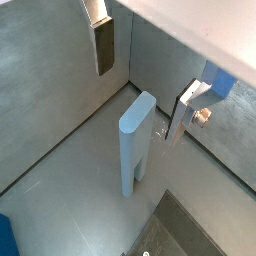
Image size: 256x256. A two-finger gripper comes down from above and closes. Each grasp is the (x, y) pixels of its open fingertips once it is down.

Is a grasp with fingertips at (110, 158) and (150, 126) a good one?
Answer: No

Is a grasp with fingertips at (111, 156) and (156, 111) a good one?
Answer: Yes

